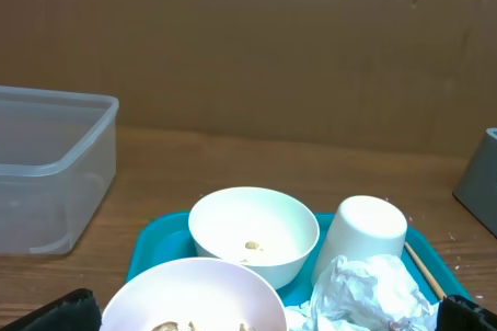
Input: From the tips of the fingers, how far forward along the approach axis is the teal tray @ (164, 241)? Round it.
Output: ~22cm.
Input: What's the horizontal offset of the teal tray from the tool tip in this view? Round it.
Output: Left: 10cm.
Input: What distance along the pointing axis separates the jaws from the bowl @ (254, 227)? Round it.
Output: ~24cm.
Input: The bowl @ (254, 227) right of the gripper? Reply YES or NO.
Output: NO.
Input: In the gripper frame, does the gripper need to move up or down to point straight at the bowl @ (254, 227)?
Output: Down.
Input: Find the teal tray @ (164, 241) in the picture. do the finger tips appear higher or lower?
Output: Lower.
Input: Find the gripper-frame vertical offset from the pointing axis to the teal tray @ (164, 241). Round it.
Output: Down: 14cm.
